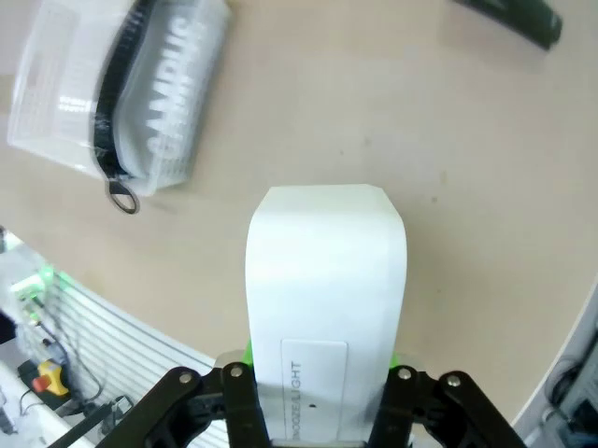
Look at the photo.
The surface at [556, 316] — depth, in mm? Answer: approx. 289 millimetres
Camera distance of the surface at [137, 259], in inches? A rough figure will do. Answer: approx. 16 inches
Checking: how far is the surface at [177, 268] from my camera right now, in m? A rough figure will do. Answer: approx. 0.38 metres
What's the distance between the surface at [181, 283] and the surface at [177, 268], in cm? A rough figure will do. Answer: approx. 2 centimetres
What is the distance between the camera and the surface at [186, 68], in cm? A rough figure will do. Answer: approx. 27 centimetres
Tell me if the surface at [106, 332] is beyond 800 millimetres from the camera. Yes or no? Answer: no
